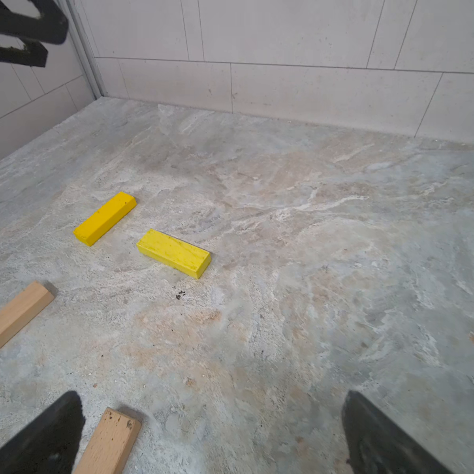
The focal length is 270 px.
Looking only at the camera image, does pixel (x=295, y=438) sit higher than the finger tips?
No.

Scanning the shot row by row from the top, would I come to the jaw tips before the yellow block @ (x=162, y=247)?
No.

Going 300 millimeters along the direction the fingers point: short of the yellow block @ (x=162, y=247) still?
No.

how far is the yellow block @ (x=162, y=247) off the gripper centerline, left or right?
2.2 inches left.

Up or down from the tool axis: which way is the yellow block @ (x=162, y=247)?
Down.

